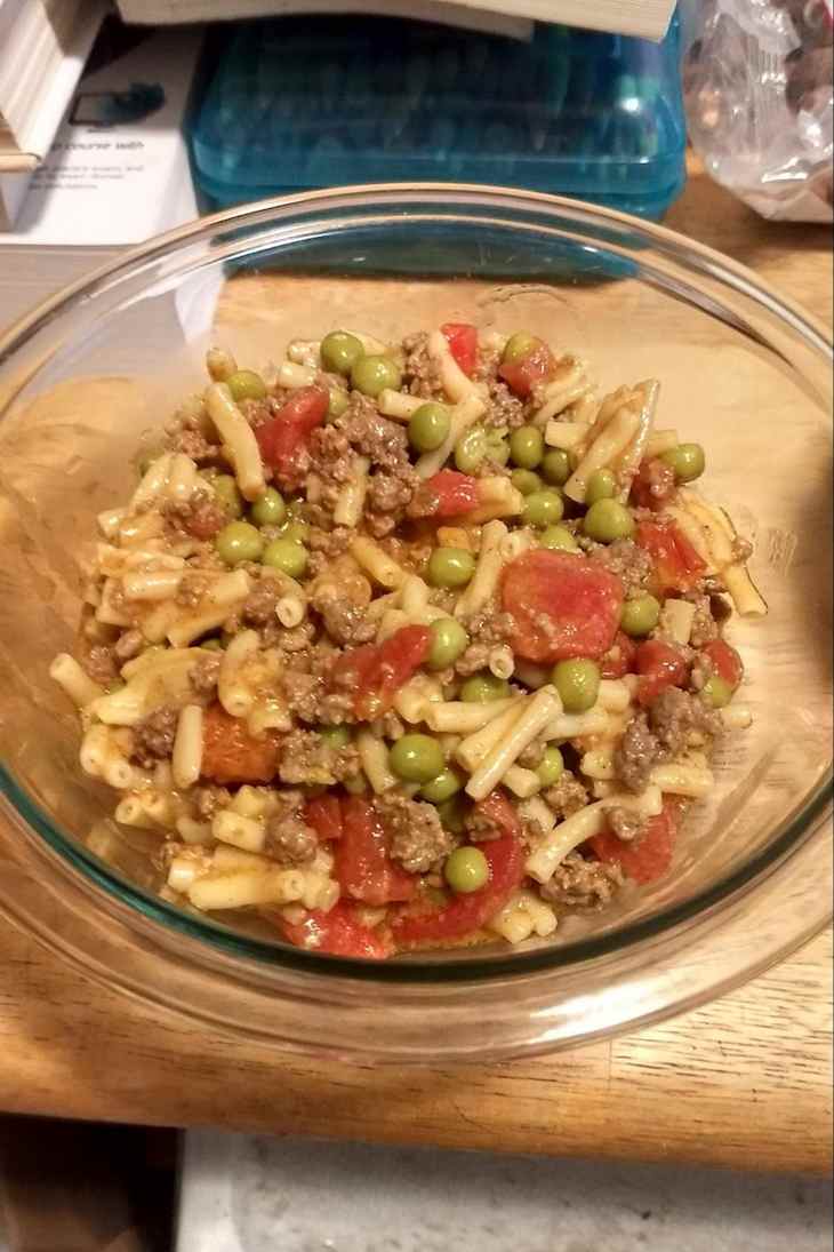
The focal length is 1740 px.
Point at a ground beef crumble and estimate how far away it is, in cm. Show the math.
Location: (583, 883)
Opposite edges: (540, 887), (623, 878)
Size in the image = √((623 − 540)² + (887 − 878)²) = 83 px
Real size ≈ 1.8 cm
Distance = focal length × real size ÷ size in the image = 1740 × 1.8 ÷ 83 = 37.7 cm
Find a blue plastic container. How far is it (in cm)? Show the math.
Location: (441, 112)
Opposite edges: (201, 104), (682, 116)
Size in the image = √((682 − 201)² + (116 − 104)²) = 481 px
Real size ≈ 13.6 cm
Distance = focal length × real size ÷ size in the image = 1740 × 13.6 ÷ 481 = 49.2 cm
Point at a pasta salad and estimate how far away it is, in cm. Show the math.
Location: (411, 644)
Opposite edges: (81, 724), (746, 553)
Size in the image = √((746 − 81)² + (724 − 553)²) = 687 px
Real size ≈ 15.4 cm
Distance = focal length × real size ÷ size in the image = 1740 × 15.4 ÷ 687 = 39.0 cm
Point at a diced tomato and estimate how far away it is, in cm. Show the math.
Location: (471, 903)
Opposite edges: (402, 947), (524, 854)
Size in the image = √((524 − 402)² + (947 − 854)²) = 153 px
Real size ≈ 3.3 cm
Distance = focal length × real size ÷ size in the image = 1740 × 3.3 ÷ 153 = 37.5 cm
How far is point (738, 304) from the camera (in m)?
0.438
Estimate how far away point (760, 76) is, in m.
0.497
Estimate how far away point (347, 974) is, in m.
0.350
